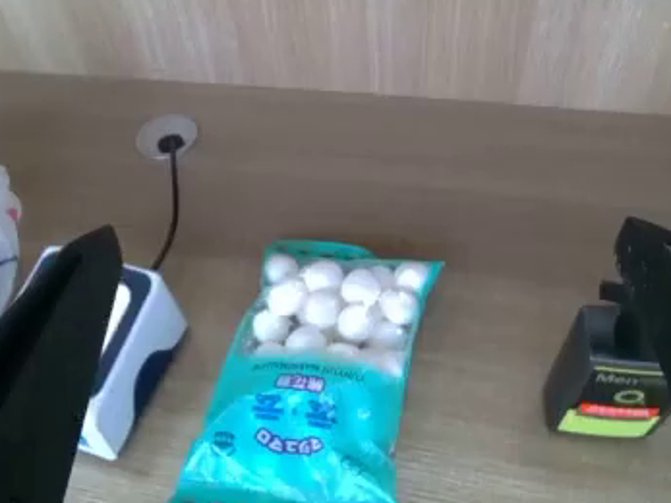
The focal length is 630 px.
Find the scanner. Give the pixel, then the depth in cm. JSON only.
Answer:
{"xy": [118, 358], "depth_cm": 38.9}

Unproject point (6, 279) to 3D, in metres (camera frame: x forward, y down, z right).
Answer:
(0.484, 0.022, -0.259)

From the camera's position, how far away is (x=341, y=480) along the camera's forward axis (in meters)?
0.364

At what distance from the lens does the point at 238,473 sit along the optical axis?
0.367 m

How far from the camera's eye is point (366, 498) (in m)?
0.365

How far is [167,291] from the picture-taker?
0.437 m

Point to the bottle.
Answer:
(610, 378)

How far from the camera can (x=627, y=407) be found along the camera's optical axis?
0.366m

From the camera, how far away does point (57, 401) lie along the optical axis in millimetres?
87

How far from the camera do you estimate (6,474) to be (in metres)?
0.071

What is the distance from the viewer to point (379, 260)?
0.481 meters

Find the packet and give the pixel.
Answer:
(310, 384)
